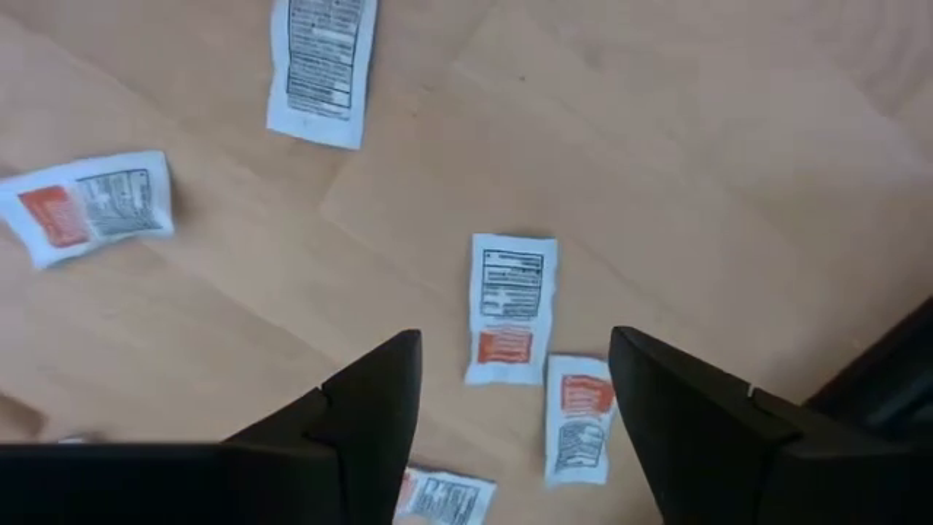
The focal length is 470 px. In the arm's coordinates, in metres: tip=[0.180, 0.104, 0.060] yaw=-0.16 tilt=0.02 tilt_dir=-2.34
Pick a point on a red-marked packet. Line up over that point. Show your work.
Red-marked packet: at (509, 309)
Where the gripper would land: (500, 250)
Offset right in the picture ≈ 0.005 m
Offset up in the picture ≈ -0.024 m
Picture right, in the arm's axes = (cos(yaw), sin(yaw)) = (cos(-0.16), sin(-0.16)) = (0.987, -0.159)
Picture up, in the arm's axes = (-sin(yaw), cos(yaw)) = (0.159, 0.987)
Move = offset right × picture right + offset up × picture up = 0.005 × (0.987, -0.159) + (-0.024) × (0.159, 0.987) = (0.001, -0.024) m
New position = tip + move = (0.180, 0.104) + (0.001, -0.024) = (0.181, 0.080) m
Distance to move = √(0.001² + (-0.024)²) = 0.024 m
Lined up to begin with (within 0.02 m)? 0.024 ≥ 0.02, so no
